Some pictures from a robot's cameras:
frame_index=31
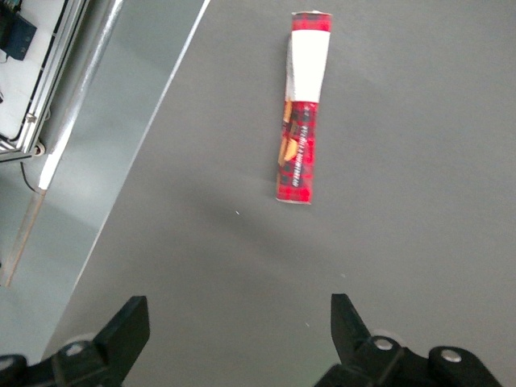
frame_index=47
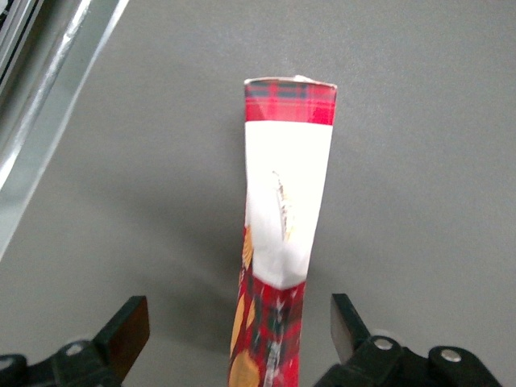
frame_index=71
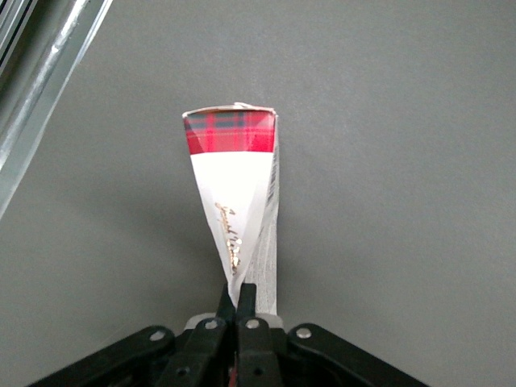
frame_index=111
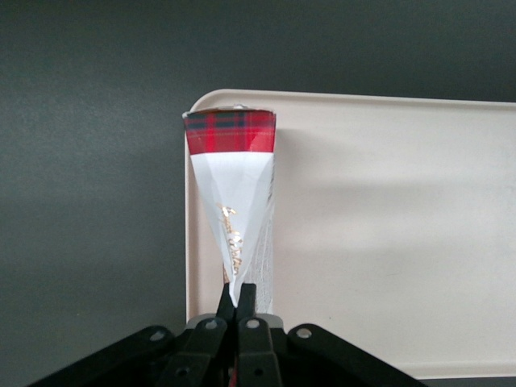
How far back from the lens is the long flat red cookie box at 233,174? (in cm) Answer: 14.6
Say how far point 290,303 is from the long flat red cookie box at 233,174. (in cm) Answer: 18.2
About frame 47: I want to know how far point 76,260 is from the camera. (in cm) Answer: 26.3
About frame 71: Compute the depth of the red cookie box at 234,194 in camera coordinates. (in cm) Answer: 14.7
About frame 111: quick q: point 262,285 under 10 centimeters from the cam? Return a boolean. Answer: false
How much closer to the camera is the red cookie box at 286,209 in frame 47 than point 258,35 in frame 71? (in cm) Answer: 9.2
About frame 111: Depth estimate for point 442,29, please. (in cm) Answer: 26.4
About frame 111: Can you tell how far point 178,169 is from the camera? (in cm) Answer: 26.5
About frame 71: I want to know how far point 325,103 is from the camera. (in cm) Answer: 24.1
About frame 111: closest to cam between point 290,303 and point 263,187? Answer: point 263,187
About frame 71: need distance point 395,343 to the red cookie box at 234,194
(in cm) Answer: 21.9
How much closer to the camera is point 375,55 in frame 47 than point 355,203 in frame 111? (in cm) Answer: 5.0
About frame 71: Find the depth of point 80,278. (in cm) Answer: 26.3
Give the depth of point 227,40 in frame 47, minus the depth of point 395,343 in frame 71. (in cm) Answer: -3.9
